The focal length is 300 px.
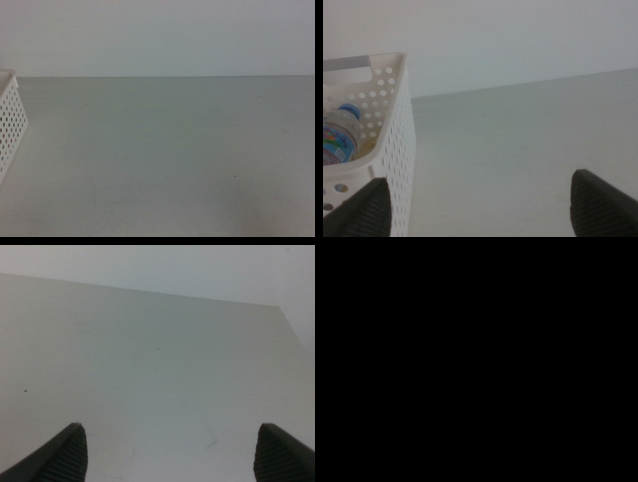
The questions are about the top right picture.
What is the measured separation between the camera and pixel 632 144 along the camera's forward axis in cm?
44.3

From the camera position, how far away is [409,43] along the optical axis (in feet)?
1.948

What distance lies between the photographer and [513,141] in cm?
47.7

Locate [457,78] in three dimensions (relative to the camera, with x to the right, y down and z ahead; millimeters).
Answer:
(-51, -87, 648)

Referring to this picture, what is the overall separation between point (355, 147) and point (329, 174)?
0.632 feet

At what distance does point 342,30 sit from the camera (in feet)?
1.841

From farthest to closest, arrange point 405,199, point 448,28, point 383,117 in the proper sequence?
point 448,28, point 383,117, point 405,199

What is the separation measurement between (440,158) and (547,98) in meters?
0.269

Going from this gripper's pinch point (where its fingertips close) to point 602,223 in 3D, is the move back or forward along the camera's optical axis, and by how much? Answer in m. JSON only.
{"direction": "back", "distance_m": 0.024}

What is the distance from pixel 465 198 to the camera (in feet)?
1.229

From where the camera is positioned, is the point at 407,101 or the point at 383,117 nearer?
the point at 407,101

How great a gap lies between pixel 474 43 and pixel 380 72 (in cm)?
24.0

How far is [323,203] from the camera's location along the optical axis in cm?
21.1

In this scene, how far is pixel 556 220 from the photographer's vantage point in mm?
330

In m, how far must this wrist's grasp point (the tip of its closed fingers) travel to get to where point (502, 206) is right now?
0.250

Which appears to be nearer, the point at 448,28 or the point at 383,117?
the point at 383,117

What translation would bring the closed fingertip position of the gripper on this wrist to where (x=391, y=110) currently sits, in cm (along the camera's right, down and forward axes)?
(-8.3, -3.9, 15.1)

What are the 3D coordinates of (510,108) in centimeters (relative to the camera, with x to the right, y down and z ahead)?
(5.8, -2.0, 58.4)

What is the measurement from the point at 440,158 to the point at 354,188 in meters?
0.249

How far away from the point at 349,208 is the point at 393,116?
0.190 meters

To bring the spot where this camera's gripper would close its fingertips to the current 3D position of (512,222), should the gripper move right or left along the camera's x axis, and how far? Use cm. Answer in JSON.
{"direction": "right", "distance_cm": 3.4}

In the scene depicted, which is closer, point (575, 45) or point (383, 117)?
point (383, 117)

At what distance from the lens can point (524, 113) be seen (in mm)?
559

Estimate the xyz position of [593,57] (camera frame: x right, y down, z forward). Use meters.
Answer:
(0.252, -0.135, 0.670)

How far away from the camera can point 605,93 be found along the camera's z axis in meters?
0.602

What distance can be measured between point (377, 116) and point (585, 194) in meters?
0.413

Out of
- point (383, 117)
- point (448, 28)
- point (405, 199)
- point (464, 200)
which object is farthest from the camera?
point (448, 28)
